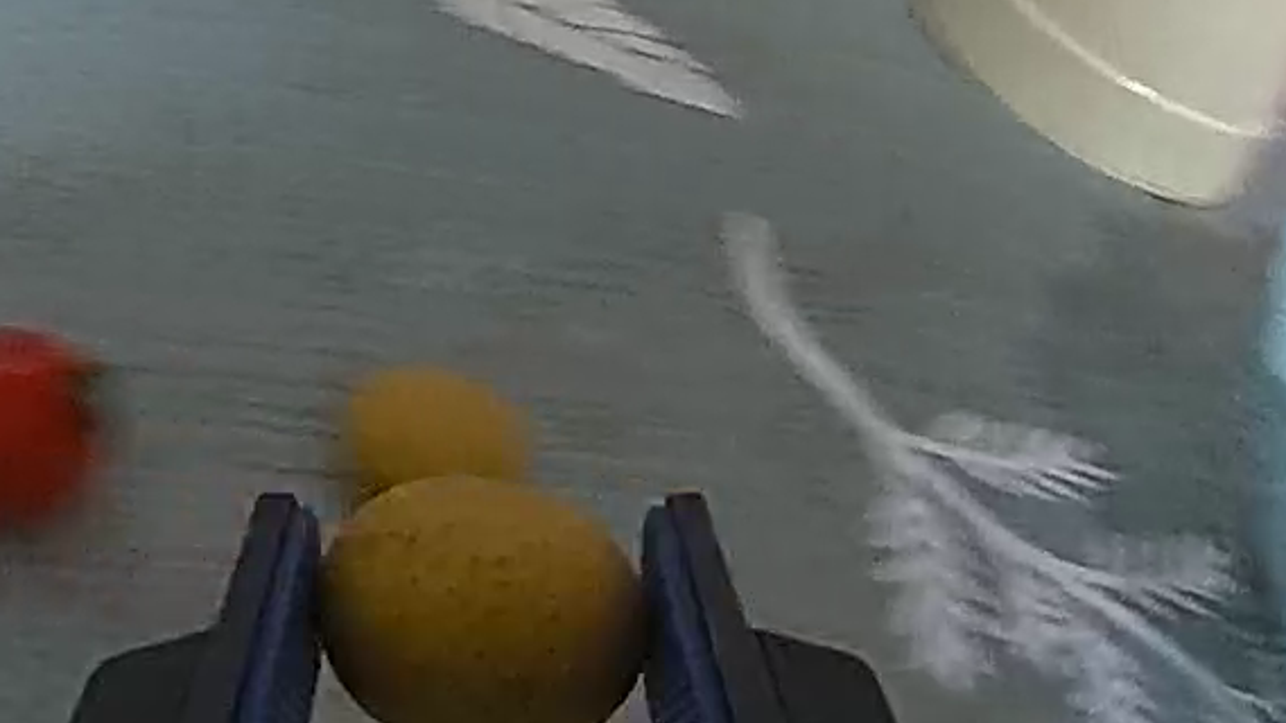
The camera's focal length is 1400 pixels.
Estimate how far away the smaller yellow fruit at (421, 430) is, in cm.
21.4
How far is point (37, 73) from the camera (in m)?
0.264
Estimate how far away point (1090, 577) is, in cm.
24.1
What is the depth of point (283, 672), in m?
0.097
